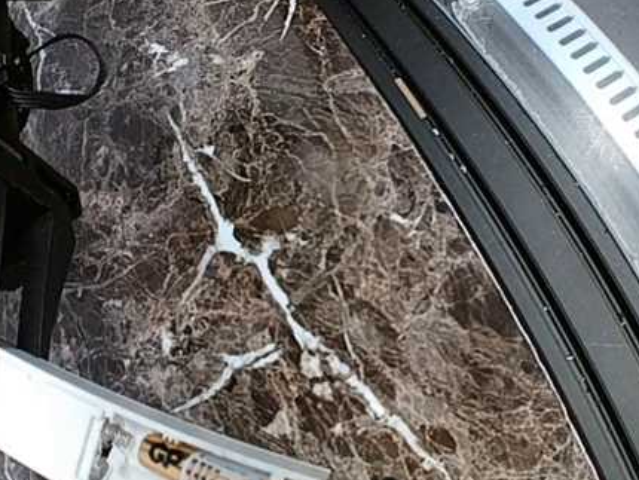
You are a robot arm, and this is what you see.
Input: Say the depth of the spot at pixel (635, 394). Measure in inches. Reply in plain English.
Output: The spot at pixel (635, 394) sits about 7.6 inches away.
Input: Please verify whether the lens is less than 8.4 inches from the spot at pixel (379, 63). Yes or no?
Output: no
Input: Please report the distance between the lens and the spot at pixel (46, 210). Measure in inches. Reply in plain English.
Output: I'd say 6.7 inches.
Input: Give me the direct distance from the spot at pixel (467, 312) to the spot at pixel (107, 471). Measure in inches. Reply in plain English.
Output: Close to 6.6 inches.
Input: Which is nearer to us in this shot, the spot at pixel (112, 248) or the spot at pixel (467, 312)? Reply in plain English.
Output: Should be the spot at pixel (467, 312).
Input: How far away from the viewer does the spot at pixel (107, 471) sit? Measure in inches. Reply in plain English.
Output: That's 4.7 inches.
Input: In three-dimensional space, how far apart are the spot at pixel (379, 63) and the spot at pixel (112, 248)? Measure in inches. Reply in plain English.
Output: About 7.7 inches.
